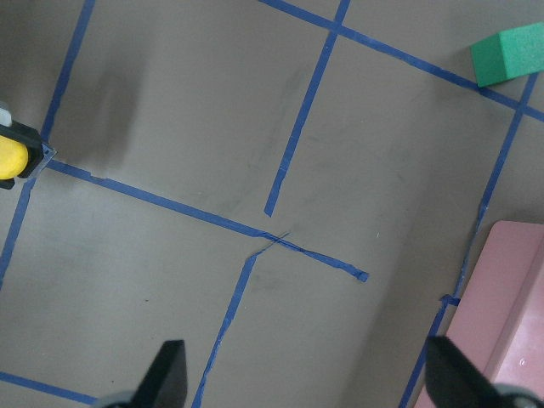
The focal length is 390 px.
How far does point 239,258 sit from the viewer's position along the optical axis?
1.423 ft

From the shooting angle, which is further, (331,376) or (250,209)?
(331,376)

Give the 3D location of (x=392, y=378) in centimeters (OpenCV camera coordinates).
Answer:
(14.1, 20.6, 46.7)

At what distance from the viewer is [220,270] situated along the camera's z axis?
0.43m

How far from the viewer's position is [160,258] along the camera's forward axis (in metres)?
0.42

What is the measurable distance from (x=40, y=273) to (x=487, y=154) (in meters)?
0.51

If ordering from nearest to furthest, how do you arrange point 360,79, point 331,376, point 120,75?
point 120,75 < point 360,79 < point 331,376

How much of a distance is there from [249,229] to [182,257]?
0.259ft

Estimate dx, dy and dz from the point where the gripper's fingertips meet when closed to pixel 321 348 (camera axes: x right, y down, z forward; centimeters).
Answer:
(4.4, 10.7, 29.3)

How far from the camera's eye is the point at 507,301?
15.35 inches

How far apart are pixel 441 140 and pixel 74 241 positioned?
41.5 centimetres

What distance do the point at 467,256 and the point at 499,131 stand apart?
0.487 ft

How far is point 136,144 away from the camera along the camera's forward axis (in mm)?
411

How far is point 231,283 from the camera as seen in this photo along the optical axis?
0.44 metres

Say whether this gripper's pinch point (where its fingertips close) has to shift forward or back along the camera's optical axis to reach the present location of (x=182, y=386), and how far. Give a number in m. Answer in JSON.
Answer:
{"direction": "back", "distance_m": 0.020}

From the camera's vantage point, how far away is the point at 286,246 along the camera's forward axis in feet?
1.44

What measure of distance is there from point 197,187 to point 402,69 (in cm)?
25.8

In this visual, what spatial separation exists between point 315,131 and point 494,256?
24.2 centimetres

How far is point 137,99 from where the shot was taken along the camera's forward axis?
0.41m

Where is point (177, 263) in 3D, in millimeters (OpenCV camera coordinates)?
(-104, 62, 427)

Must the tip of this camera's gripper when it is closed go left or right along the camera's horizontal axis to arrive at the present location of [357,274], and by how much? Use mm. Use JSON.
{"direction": "right", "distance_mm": 84}

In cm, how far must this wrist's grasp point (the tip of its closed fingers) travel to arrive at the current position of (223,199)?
28.1

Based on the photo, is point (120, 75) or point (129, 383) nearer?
point (120, 75)

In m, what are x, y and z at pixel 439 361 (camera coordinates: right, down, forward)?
(0.056, 0.053, 0.133)

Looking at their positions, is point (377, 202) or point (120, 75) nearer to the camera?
point (120, 75)

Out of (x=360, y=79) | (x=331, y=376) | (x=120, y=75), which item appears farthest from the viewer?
(x=331, y=376)

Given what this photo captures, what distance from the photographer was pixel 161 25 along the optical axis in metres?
0.40
